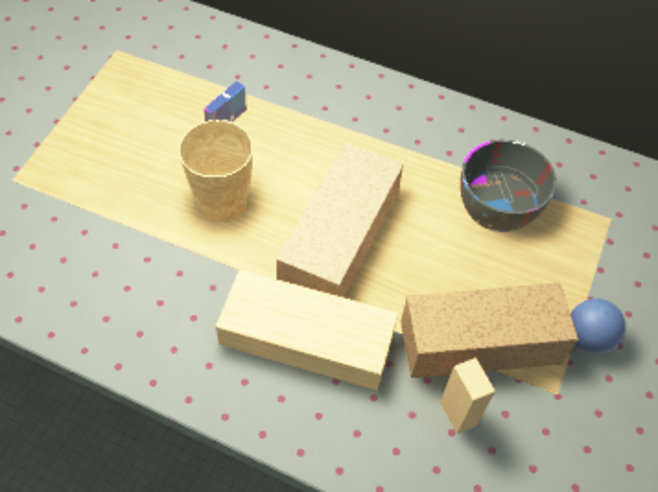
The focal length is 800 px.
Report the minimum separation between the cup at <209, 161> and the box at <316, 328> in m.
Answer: 0.09
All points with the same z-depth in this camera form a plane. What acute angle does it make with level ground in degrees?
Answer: 33
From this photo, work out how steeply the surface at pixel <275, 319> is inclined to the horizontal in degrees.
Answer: 0
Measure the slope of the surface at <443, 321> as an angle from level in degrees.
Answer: 0
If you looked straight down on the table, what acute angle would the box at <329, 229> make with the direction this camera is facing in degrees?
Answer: 21
